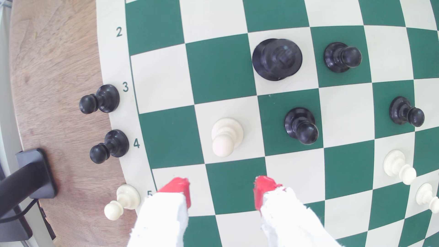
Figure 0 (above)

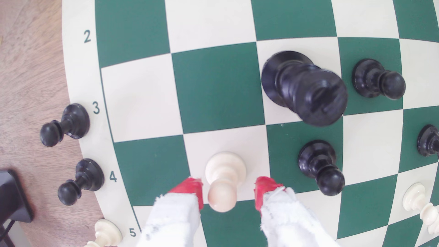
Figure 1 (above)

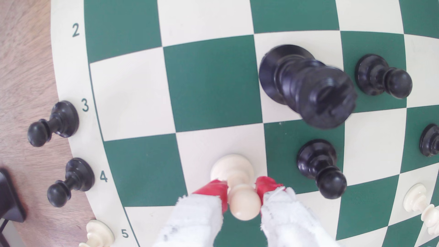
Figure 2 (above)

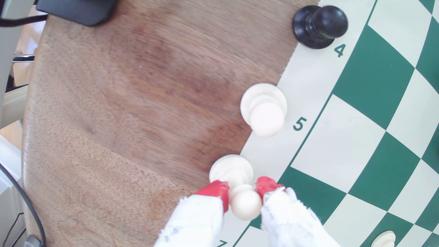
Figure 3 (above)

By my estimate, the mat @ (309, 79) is 11.2 centimeters from the camera.
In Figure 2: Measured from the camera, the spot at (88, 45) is 10.9 centimeters away.
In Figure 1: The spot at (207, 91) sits 12.4 centimeters from the camera.
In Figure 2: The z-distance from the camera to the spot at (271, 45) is 11.0 centimeters.
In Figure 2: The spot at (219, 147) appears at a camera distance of 12.4 centimeters.
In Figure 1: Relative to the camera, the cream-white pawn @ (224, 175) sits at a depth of 11.9 centimeters.
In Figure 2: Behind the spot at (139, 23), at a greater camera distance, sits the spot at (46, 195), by 3.0 centimeters.
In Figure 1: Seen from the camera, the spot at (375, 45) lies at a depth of 11.4 centimeters.
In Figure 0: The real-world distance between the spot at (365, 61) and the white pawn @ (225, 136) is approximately 10.0 centimeters.
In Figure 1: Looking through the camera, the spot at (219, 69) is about 12.2 centimeters away.
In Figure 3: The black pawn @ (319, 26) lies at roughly 8.0 centimeters from the camera.
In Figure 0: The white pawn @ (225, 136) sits 14.9 centimeters from the camera.
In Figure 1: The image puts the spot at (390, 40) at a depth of 11.3 centimeters.
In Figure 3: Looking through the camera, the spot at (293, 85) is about 11.3 centimeters away.
